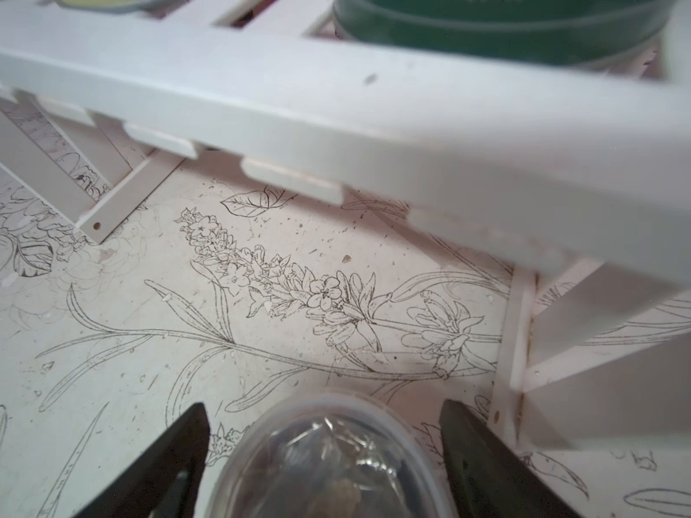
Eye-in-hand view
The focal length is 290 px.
distance camera to the surface at [82, 284]:
19.4 cm.
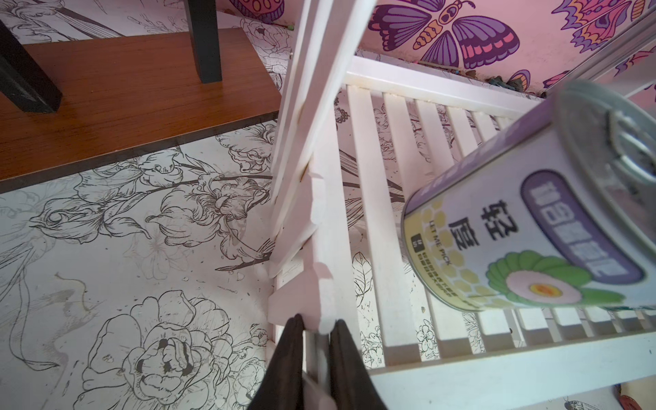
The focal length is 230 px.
distance camera to the pale-labelled can at [532, 220]:
8.3 cm.
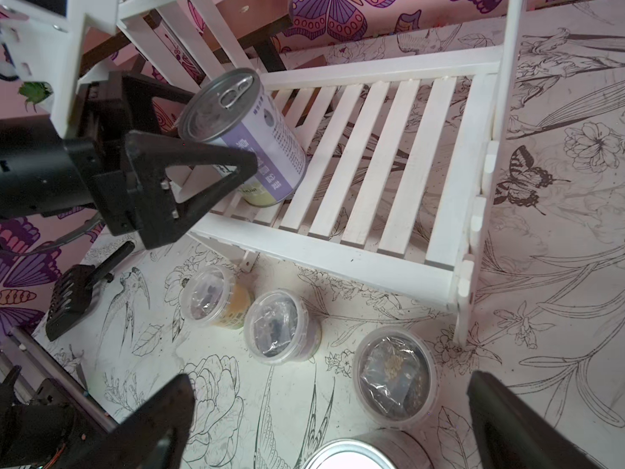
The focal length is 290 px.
distance camera to the surface at [298, 284]:
38.1 cm.
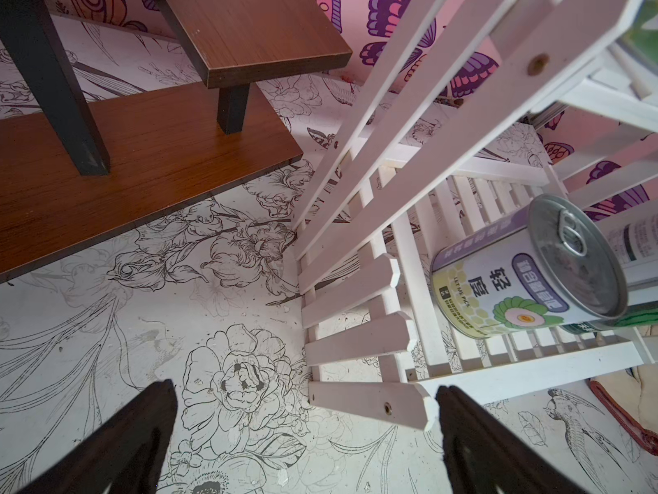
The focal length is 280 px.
distance camera to the surface at [39, 135]:
25.8 cm.
